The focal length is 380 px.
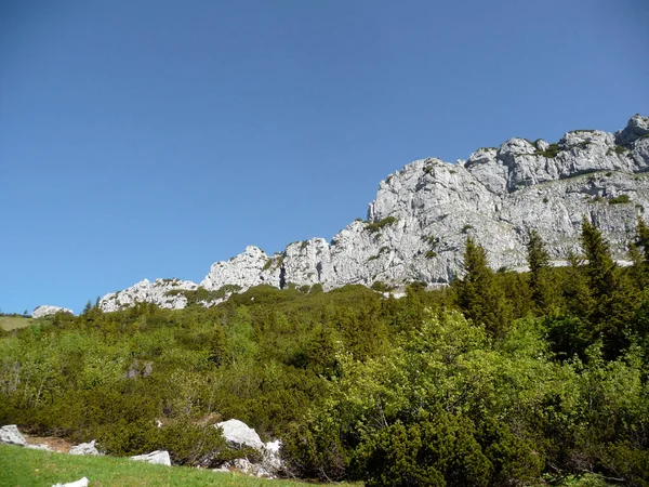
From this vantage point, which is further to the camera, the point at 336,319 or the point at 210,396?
the point at 336,319

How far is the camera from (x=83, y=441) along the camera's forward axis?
115 ft

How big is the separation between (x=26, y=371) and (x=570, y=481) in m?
65.3

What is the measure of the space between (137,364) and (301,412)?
45926 mm

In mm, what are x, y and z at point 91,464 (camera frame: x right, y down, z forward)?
(-11283, 10707, 18422)

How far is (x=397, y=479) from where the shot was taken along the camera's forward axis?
15789 millimetres

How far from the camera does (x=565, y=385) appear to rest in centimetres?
2347

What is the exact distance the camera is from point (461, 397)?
2223cm

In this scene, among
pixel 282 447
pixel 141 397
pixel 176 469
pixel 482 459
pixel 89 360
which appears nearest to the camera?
pixel 482 459

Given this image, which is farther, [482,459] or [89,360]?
[89,360]

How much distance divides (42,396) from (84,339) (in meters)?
27.7

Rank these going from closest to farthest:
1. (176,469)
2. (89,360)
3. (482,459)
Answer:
(482,459), (176,469), (89,360)

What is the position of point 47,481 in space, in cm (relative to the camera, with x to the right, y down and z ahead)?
(-1174, 1005, 1611)

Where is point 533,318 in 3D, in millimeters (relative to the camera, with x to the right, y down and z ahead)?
(26191, 9407, 47625)

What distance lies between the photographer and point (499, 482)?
52.9 ft

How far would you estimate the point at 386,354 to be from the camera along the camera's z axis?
39.4 metres

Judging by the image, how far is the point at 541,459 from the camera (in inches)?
706

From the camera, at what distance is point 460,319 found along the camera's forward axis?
2688 cm

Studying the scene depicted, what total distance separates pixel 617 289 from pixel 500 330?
1344cm

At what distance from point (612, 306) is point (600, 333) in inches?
145

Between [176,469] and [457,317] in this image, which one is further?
[457,317]

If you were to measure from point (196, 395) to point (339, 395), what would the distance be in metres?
22.4

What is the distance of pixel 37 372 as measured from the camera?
2137 inches
